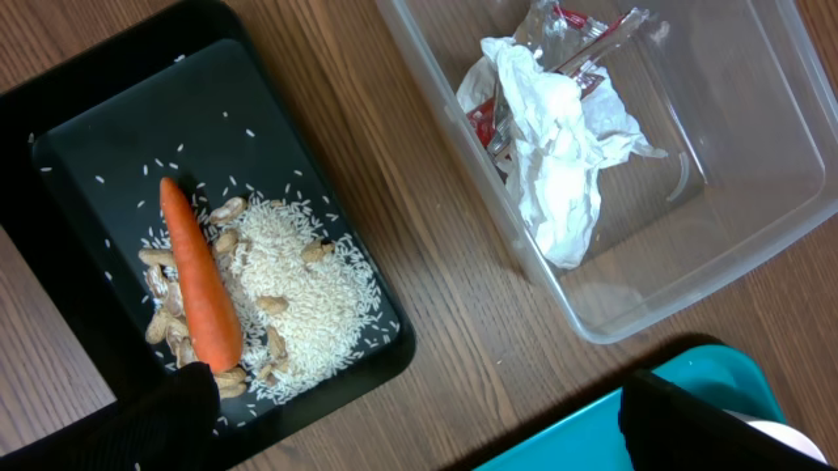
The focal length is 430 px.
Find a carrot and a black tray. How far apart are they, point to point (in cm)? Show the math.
Carrot: pixel (214, 325), depth ≈ 28.1 cm
Black tray: pixel (102, 117), depth ≈ 29.1 cm
Offset in the image plane ≈ 16.4 cm
Depth offset = 29.1 − 28.1 = 1.0 cm
Straight-line distance = √(offset in the image plane² + depth offset²) = √(16.4² + 1.0²) = 16.4 cm
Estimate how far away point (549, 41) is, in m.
0.292
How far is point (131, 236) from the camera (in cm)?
29.7
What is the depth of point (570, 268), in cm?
31.8
